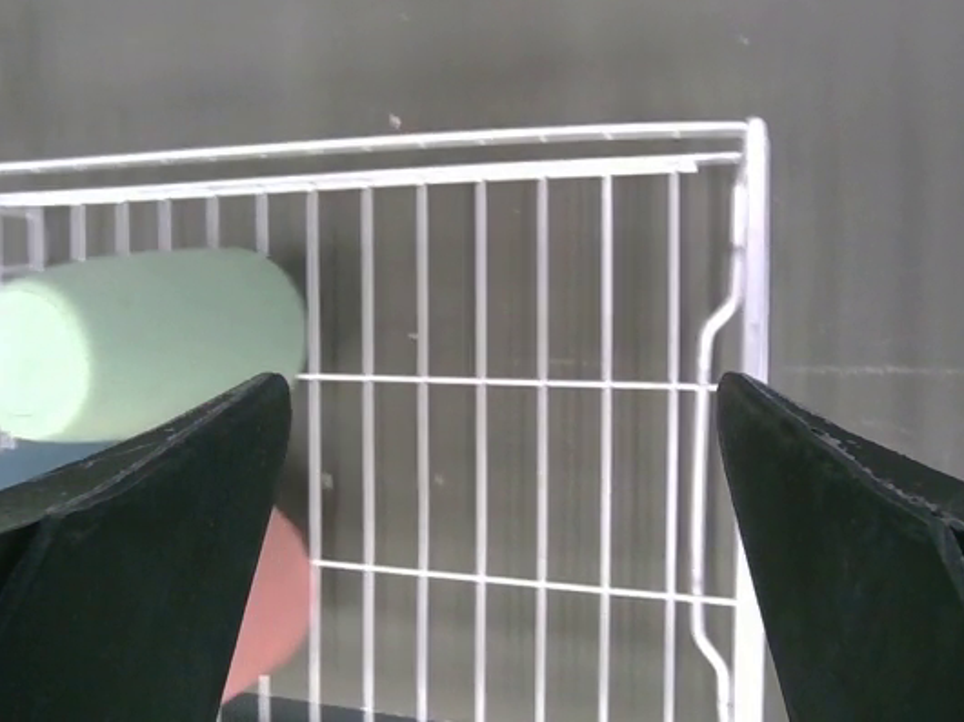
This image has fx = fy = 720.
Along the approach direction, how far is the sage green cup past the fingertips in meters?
0.048 meters
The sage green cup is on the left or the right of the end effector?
Left
